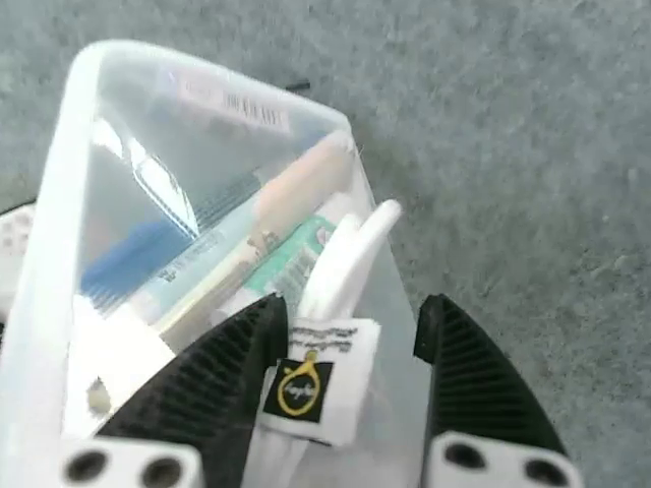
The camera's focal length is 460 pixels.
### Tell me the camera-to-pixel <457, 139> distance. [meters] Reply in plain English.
About 0.236 m.

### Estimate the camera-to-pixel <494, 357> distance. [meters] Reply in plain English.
Looks like 0.101 m.

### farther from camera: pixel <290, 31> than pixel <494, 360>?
yes

